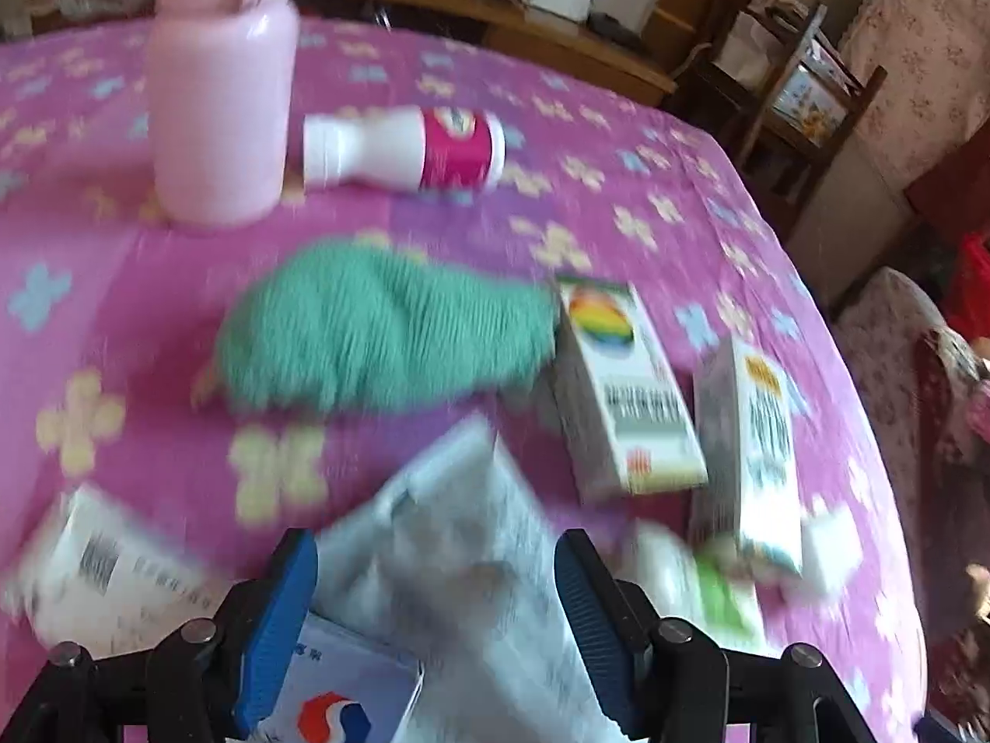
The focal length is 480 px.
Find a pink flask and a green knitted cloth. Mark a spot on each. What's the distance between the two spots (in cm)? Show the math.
Pink flask: pixel (223, 41), depth ≈ 12.4 cm
Green knitted cloth: pixel (353, 326), depth ≈ 14.1 cm
Difference across the image ≈ 12.5 cm
Depth difference = 14.1 − 12.4 = 1.7 cm
Straight-line distance = √(difference across the image² + depth difference²) = √(12.5² + 1.7²) = 12.6 cm
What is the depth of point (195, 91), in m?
0.139
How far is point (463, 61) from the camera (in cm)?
41.9
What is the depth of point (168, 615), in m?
0.119
